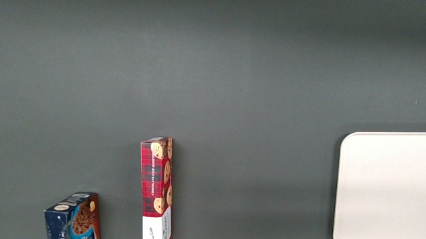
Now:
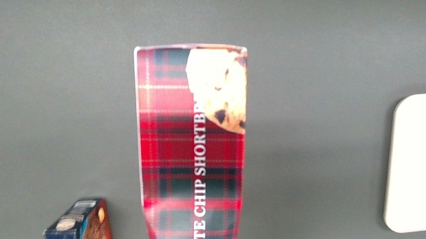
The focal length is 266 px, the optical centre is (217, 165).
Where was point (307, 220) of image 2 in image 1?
[264, 231]
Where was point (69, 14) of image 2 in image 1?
[87, 51]
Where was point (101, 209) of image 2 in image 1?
[93, 201]
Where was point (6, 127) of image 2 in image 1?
[30, 130]
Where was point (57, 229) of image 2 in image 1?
[55, 209]
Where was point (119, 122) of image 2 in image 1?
[115, 134]
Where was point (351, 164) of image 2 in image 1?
[304, 186]
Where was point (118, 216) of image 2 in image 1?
[106, 210]
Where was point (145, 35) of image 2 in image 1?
[141, 70]
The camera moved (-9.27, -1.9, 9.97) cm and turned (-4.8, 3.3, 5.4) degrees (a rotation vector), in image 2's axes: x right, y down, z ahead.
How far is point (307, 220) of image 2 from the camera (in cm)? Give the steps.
Match in image 1: (264, 231)
Lens distortion: small
With the camera's turn undone = (264, 231) rotated by (4.8, -3.3, -5.4) degrees = (253, 203)
Shift in x = 253 - 307 = -54 px
Pixels from centre = 253 - 217 = 36 px
Depth = (focal length * move right - pixels from centre * move ahead) / shift = (266 * (-9.27) - 36 * 9.97) / (-54) = (-2465.82 - 358.92) / (-54) = -2824.74 / (-54) = 52.3 cm
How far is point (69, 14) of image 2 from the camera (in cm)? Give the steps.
Match in image 1: (87, 51)
Lens distortion: small
With the camera's turn undone = (87, 51) rotated by (4.8, -3.3, -5.4) degrees = (50, 34)
Shift in y = 34 - 14 = 20 px
Pixels from centre = 34 - 165 = -131 px
Depth = (focal length * move down - pixels from centre * move ahead) / shift = (266 * (-1.9) - (-131) * 9.97) / 20 = (-505.4 - (-1306.07)) / 20 = 800.67 / 20 = 40.0 cm
